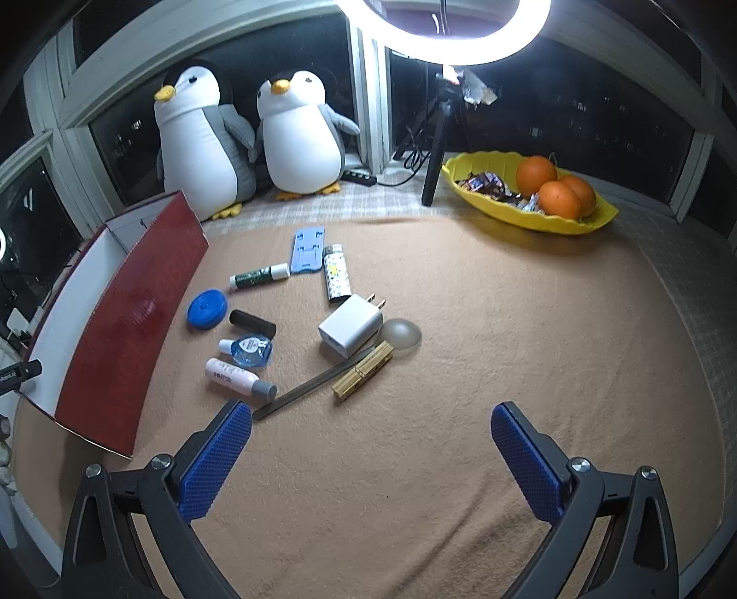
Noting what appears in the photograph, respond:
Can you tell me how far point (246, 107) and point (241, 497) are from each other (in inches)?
22.94

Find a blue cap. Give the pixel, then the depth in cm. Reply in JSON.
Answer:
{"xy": [207, 308], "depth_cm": 27.4}

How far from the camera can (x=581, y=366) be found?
0.220 meters

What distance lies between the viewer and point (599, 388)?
0.203 metres

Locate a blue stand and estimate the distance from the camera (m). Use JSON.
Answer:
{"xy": [306, 249], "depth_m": 0.328}

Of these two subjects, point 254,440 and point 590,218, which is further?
point 590,218

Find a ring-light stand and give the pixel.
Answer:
(435, 157)

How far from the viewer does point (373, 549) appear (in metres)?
0.151

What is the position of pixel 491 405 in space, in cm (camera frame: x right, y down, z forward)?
(9.9, 7.0, 21.0)

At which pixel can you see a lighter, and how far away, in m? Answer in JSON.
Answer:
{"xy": [336, 273], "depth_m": 0.294}

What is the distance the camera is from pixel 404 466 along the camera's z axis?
188 mm

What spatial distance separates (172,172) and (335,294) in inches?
14.48

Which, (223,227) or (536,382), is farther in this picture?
(223,227)

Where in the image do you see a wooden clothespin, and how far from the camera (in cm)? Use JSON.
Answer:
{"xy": [363, 371], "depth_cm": 22.4}

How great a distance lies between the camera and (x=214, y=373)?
0.221m

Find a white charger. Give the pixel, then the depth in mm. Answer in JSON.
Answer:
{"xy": [349, 324], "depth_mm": 239}

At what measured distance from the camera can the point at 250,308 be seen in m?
0.287

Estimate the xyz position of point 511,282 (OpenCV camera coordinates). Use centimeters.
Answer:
(15.7, -4.2, 28.7)

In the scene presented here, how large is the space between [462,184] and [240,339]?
34.2 cm

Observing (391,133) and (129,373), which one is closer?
(129,373)

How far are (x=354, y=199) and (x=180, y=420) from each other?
1.225ft

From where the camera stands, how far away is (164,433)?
0.668 feet

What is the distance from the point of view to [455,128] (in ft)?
1.270
